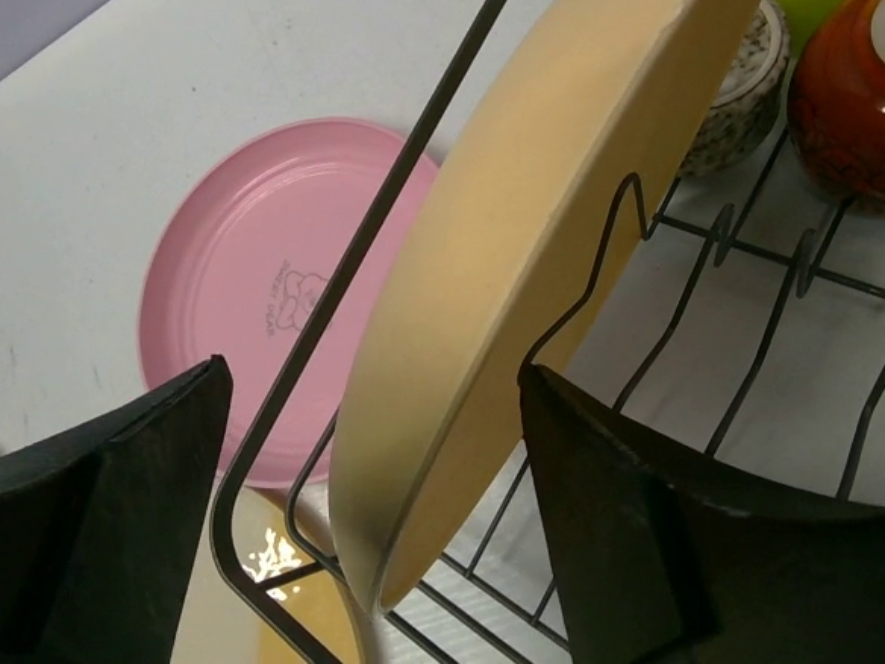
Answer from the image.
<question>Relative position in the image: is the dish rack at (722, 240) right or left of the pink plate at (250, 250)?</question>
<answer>right</answer>
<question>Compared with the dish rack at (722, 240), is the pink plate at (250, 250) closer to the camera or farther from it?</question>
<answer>farther</answer>
